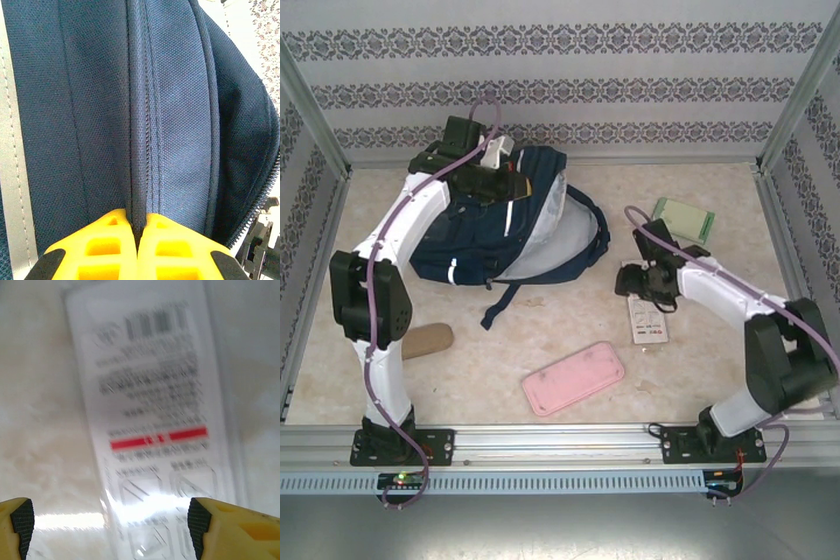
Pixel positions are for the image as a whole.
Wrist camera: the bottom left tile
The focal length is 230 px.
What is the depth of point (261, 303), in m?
0.121
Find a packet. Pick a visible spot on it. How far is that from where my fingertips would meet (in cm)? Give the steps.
Where the fingertips would meet: pixel (111, 509), depth ≈ 9.3 cm
Packet: pixel (156, 414), depth ≈ 13.9 cm
Ahead = object depth - fingertip depth = 13.9 - 9.3 = 4.6 cm
Right of the fingertips ≈ 2.7 cm
Down from the fingertips ≈ -4.0 cm
Straight-line distance = sqrt(ahead^2 + right^2 + down^2) = sqrt(4.6^2 + 2.7^2 + (-4.0)^2) = 6.7 cm
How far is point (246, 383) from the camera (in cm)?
12.8
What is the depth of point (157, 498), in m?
0.144
